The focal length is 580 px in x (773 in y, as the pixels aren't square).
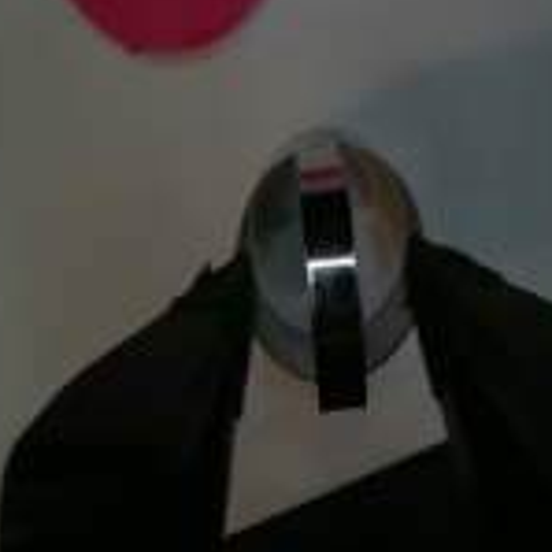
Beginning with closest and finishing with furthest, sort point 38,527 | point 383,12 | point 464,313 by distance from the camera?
point 38,527 < point 464,313 < point 383,12

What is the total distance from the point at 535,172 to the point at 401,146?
0.04 m

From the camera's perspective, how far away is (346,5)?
177 mm

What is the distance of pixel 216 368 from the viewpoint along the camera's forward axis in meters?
0.11

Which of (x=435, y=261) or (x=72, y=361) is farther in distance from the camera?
(x=72, y=361)

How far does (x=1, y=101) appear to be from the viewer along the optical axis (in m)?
0.19

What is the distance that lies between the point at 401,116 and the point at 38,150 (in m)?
0.12

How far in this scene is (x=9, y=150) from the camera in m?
0.19

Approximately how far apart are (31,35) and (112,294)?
0.07 metres

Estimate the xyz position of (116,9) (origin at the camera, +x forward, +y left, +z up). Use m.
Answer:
(0.179, 0.050, 0.063)

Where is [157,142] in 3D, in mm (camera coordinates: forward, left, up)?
(188, 38, 33)

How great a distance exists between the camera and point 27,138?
0.620 ft

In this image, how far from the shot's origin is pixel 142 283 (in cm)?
19.6

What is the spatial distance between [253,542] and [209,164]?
0.333 feet

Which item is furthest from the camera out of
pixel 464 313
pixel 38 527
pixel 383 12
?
pixel 383 12

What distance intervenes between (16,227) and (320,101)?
0.345 feet

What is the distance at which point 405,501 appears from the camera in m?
0.21

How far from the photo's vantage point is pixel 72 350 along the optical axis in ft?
0.66

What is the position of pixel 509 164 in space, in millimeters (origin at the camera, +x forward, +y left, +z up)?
(184, -76, 27)

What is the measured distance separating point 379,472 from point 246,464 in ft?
0.15

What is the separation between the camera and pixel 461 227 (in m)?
0.19

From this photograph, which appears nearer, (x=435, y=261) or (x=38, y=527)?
(x=38, y=527)

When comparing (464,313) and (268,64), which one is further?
(268,64)
